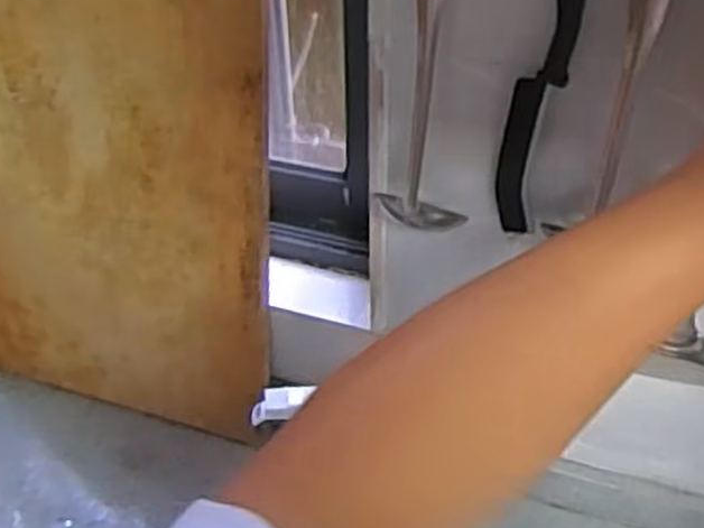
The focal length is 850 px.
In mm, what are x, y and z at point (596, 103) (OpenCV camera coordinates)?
(134, -89, 469)

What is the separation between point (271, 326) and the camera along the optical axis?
0.717 meters

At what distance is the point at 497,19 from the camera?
0.467 metres

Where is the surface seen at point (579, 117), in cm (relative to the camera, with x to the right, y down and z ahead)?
(12.6, -8.3, 47.8)

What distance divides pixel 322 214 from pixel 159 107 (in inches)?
8.64

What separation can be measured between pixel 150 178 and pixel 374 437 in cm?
40.8

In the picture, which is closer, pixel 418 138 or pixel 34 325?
pixel 418 138

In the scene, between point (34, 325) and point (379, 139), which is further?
point (34, 325)

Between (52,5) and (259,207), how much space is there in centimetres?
21.1

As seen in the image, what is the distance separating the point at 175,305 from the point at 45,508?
23.5cm

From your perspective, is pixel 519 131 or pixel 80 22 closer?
pixel 519 131

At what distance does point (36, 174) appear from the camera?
0.680m

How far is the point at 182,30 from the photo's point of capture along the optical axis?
0.565 m

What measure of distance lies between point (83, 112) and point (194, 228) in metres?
0.124

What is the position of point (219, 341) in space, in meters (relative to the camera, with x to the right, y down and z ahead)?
(-0.114, 0.063, 0.731)

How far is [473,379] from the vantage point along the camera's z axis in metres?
0.300

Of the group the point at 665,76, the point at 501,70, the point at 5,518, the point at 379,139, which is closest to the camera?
the point at 665,76

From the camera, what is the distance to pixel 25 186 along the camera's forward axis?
689 millimetres

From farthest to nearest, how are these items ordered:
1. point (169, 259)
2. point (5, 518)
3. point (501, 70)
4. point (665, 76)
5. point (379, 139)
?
point (5, 518)
point (169, 259)
point (379, 139)
point (501, 70)
point (665, 76)

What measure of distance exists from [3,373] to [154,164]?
337mm

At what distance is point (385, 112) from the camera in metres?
0.532

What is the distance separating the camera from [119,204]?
674 millimetres

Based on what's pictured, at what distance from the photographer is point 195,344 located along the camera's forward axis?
0.738 metres
